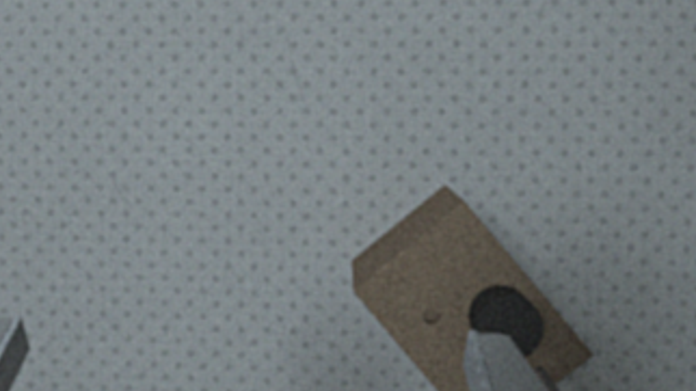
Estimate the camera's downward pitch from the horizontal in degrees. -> ~81°
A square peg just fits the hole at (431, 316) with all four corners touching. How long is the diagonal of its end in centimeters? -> ~0.7 cm
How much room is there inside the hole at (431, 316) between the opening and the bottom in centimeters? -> ~0.5 cm
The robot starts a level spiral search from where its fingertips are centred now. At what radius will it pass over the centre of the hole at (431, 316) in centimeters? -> ~6.8 cm
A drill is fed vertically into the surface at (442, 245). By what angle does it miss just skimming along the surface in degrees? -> ~90°
